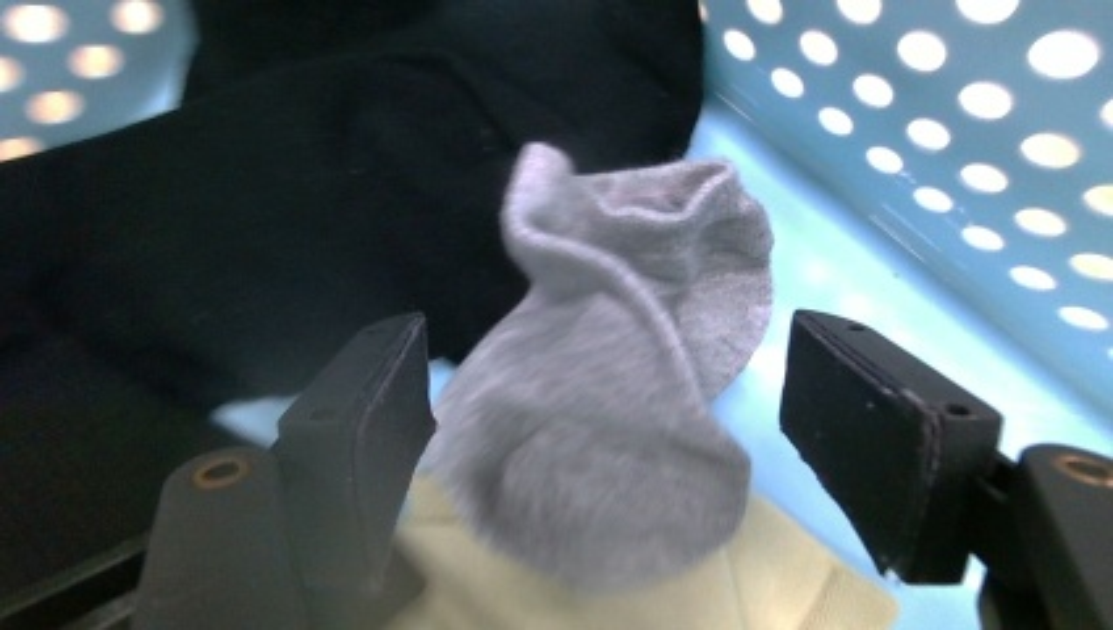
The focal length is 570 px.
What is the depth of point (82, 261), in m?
0.15
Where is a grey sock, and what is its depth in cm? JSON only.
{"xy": [586, 460], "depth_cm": 12.0}
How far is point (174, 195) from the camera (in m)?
0.15
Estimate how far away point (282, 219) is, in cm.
14.8
